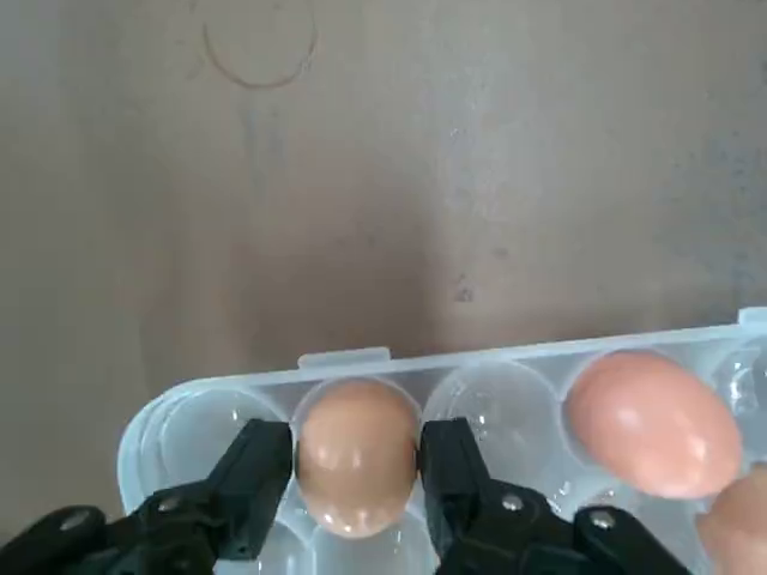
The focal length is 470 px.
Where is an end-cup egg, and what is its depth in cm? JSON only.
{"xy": [355, 453], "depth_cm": 12.6}
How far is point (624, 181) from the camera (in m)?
0.17
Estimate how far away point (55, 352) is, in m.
0.19
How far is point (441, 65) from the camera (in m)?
0.17
